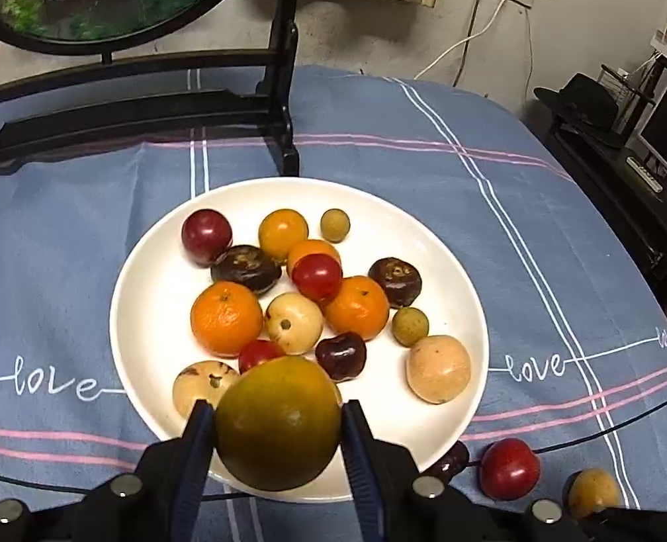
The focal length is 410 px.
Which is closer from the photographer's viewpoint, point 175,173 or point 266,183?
point 266,183

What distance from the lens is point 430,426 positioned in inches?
9.27

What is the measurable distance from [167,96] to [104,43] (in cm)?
8.9

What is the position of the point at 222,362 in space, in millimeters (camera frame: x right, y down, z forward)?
(-63, 52, 221)

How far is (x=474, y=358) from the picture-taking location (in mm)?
262

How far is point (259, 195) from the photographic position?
0.327 meters

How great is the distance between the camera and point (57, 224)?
0.289 metres

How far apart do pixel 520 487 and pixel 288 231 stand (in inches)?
9.29

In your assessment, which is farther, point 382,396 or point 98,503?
point 382,396

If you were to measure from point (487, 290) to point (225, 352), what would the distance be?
23.2cm

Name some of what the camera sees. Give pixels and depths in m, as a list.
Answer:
- white plate (142, 309): 0.243 m

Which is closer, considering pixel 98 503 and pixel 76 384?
pixel 98 503

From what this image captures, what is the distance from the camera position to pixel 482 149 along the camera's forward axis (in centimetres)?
49.4

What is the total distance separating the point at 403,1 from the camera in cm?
90.2

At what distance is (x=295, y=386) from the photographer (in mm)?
110

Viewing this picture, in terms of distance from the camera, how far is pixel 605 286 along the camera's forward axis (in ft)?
1.272

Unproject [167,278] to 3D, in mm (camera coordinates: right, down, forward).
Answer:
(-117, 4, 270)

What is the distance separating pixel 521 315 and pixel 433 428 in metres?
0.158
